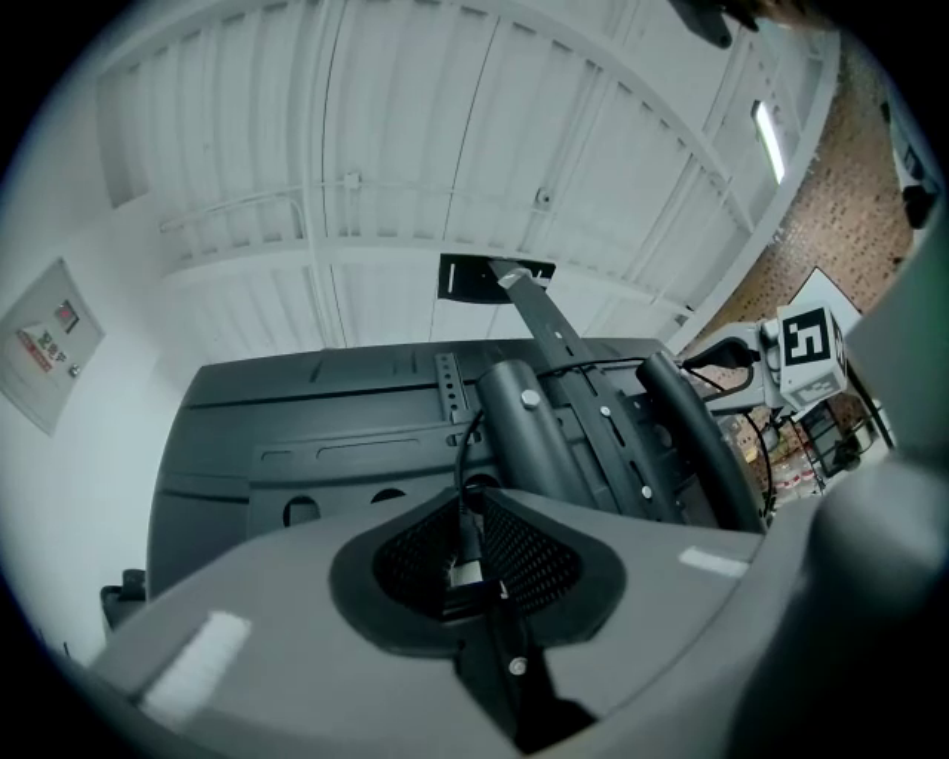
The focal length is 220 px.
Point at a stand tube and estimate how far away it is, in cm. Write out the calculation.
Location: (519, 430)
Edges: (495, 458), (559, 426)
Span in pixels = √((559 - 495)² + (458 - 426)²) = 72 px
Actual span ≈ 4.9 cm
Depth = focal length × actual span / span in pixels = 220 × 4.9 / 72 = 15.0 cm
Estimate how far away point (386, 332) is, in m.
1.823
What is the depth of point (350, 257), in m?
1.118
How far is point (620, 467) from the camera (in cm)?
17.5
